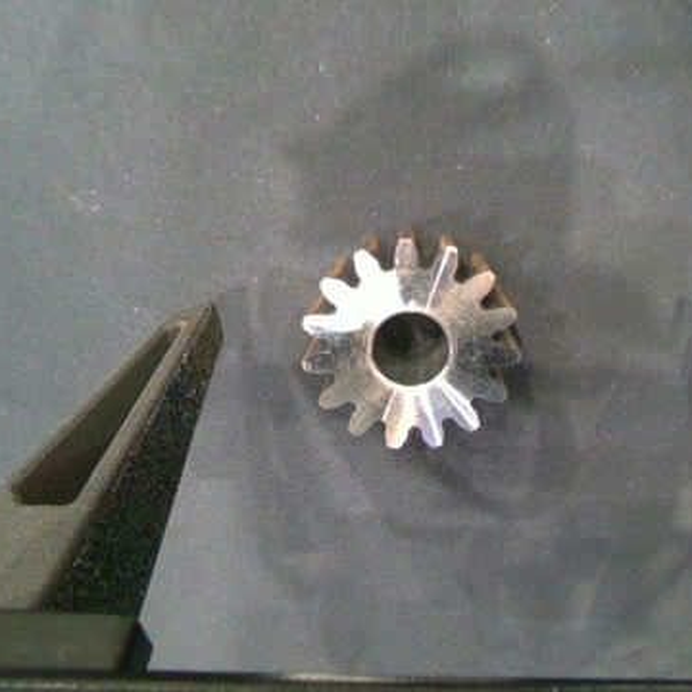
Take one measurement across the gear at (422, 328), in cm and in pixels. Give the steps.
Real span ~ 3.8 cm
Endpoints: (353, 403), (485, 262)
Apparent span = sqrt((485 - 353)**2 + (403 - 262)**2) = 193 px
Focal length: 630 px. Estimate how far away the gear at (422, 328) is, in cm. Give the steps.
Distance from the camera = focal length * real span / apparent span = 630 * 3.8 / 193 = 12.4 cm
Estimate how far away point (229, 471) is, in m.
0.158
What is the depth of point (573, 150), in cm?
13.4
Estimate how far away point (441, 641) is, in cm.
17.3
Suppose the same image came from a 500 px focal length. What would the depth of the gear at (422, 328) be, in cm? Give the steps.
Distance from the camera = focal length * real span / apparent span = 500 * 3.8 / 193 = 9.8 cm
